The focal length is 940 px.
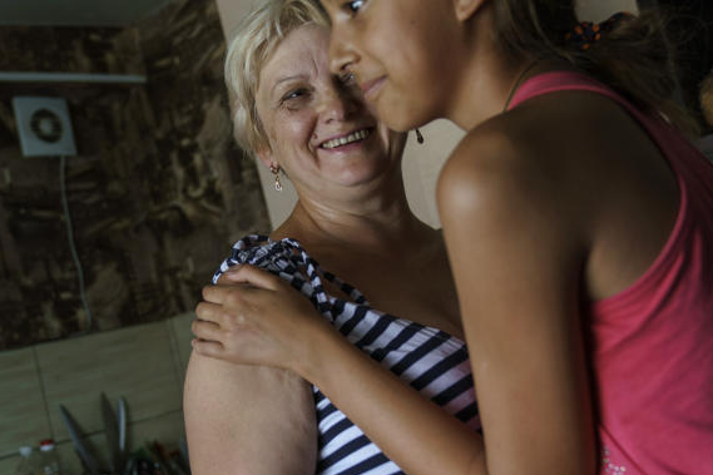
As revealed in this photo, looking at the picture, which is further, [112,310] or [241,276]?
[112,310]

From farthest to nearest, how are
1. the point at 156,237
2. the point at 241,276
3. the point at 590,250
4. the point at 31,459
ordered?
1. the point at 156,237
2. the point at 31,459
3. the point at 241,276
4. the point at 590,250

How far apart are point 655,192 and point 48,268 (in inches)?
98.5

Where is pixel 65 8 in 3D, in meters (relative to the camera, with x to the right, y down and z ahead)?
(-0.90, -0.71, 2.89)

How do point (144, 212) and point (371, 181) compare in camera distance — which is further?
point (144, 212)

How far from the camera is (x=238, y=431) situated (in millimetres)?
902

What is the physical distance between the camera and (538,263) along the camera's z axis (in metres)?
0.64

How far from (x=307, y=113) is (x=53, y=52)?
2.07 metres

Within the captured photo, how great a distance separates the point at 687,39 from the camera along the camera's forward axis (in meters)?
1.50

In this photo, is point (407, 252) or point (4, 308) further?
point (4, 308)

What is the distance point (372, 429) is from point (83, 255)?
237 cm

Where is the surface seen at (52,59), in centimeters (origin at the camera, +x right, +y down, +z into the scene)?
(-97, -57, 300)

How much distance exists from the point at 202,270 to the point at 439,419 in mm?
2338

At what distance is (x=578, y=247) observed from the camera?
643mm

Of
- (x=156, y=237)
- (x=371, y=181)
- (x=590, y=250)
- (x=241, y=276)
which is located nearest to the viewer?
(x=590, y=250)

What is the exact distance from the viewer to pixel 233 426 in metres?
0.90

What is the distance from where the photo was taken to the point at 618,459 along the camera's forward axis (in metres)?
0.69

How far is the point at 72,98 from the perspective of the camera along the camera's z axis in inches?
121

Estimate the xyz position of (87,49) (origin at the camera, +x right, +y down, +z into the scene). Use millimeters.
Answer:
(-888, -620, 3100)

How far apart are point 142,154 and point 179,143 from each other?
7.1 inches

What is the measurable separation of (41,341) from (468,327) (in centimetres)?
233

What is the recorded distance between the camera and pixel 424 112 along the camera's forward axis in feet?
2.56

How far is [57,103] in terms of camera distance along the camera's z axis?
9.82ft
